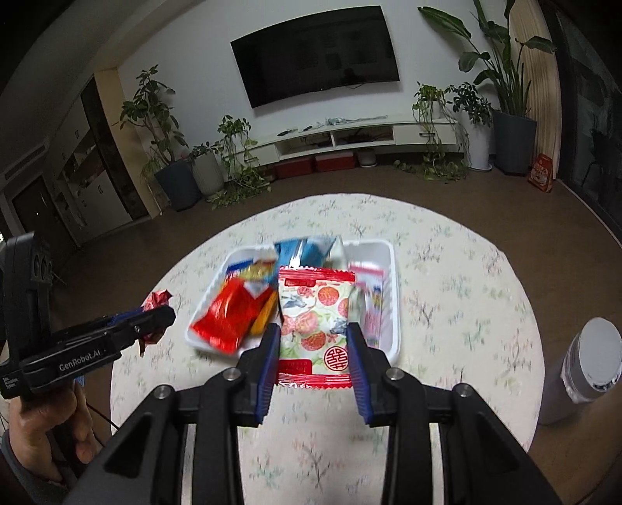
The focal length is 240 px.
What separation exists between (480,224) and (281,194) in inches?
57.50

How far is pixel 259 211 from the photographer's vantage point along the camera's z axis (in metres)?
1.723

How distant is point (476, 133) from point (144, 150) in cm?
348.3

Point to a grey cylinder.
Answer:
(582, 364)

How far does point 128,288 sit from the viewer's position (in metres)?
1.443

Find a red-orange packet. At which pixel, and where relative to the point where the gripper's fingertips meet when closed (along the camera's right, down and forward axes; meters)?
[225,318], offset (-0.100, 0.020, 0.127)

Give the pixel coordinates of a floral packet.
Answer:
(314,318)

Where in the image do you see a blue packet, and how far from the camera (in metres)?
(303, 251), 0.249 metres

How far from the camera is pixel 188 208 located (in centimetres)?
231.0

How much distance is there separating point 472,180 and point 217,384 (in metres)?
1.984

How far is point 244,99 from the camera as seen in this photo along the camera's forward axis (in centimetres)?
173.2

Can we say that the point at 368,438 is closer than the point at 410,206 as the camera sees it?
Yes

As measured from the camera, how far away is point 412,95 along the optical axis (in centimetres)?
150.2

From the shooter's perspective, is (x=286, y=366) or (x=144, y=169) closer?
(x=286, y=366)

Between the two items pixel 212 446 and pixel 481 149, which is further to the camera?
pixel 481 149

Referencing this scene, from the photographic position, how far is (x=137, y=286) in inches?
56.48

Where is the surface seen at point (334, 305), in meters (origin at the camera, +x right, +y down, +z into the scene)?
(0.011, 0.018, 0.120)

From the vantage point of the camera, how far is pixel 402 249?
0.347 m

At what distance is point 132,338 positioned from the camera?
13.1 centimetres

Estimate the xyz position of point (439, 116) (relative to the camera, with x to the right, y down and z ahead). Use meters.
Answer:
(1.010, -1.214, 1.402)

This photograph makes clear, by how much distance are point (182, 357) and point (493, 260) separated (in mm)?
471
